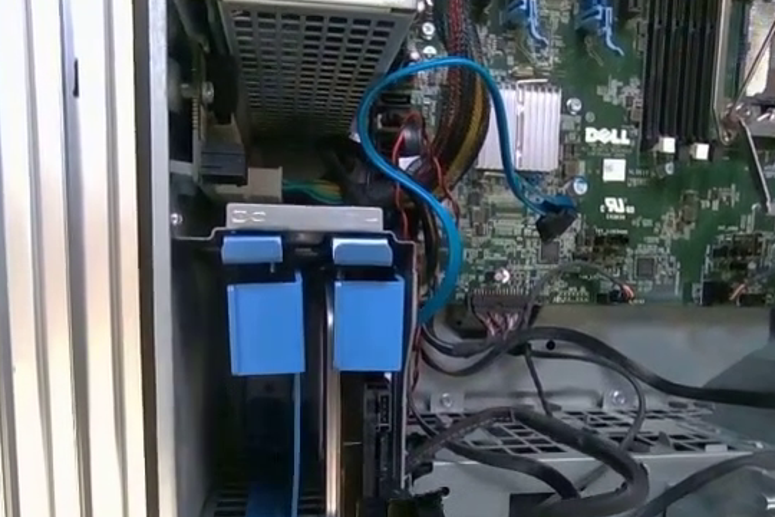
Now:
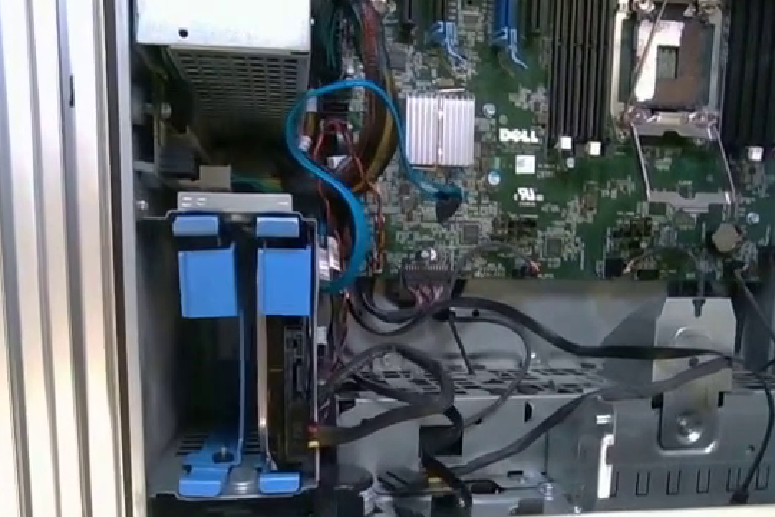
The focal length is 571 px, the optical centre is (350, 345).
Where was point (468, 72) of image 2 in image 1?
[550, 60]
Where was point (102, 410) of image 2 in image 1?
[110, 461]
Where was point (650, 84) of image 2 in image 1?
[762, 75]
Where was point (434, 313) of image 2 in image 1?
[509, 348]
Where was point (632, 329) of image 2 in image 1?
[758, 372]
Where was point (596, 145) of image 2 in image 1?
[703, 148]
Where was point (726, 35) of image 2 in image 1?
out of view
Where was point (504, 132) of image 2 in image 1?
[591, 132]
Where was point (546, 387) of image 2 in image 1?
[654, 440]
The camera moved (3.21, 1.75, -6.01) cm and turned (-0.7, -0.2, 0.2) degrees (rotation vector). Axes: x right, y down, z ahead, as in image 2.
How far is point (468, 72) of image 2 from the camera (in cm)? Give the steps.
Same point in image 1: (550, 60)
Lens distortion: small
Corrected for the turn = (550, 60) rotated by (0.7, 0.2, -0.2) degrees = (552, 50)
Disparity in x = 552 - 468 = 84 px
Pixels from centre = 552 - 350 = 202 px
Depth = (focal length · move right - pixels from centre · move ahead) / disparity = (571 · 3.21 - 202 · (-6.01)) / 84 = (1832.91 - (-1214.02)) / 84 = 3046.93 / 84 = 36.3 cm
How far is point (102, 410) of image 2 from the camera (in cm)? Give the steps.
Same point in image 1: (110, 461)
Lens distortion: small
Corrected for the turn = (110, 461) rotated by (0.7, 0.2, -0.2) degrees = (113, 454)
Disparity in y = 454 - 410 = 44 px
Pixels from centre = 454 - 345 = 109 px
Depth = (focal length · move down - pixels from centre · move ahead) / disparity = (571 · 1.75 - 109 · (-6.01)) / 44 = (999.25 - (-655.09)) / 44 = 1654.34 / 44 = 37.6 cm
